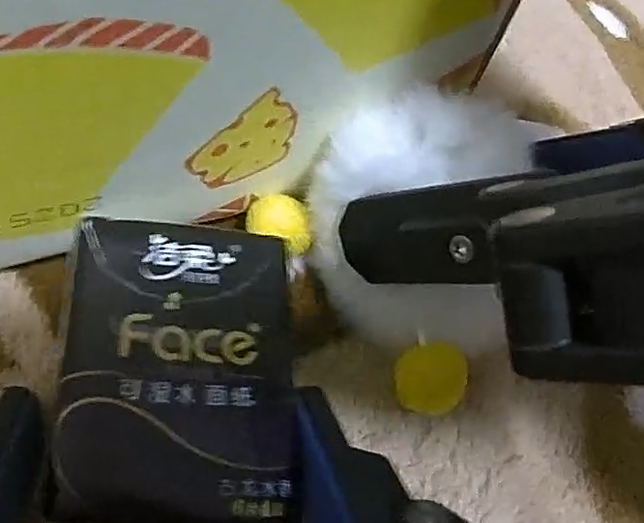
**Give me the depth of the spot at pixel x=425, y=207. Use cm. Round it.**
11 cm

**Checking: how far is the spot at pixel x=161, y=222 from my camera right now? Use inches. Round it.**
5 in

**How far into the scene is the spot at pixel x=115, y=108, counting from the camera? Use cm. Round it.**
10 cm

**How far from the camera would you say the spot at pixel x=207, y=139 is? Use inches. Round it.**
5 in

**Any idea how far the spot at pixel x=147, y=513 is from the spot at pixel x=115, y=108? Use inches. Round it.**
3 in

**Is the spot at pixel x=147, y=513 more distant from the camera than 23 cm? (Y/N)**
N

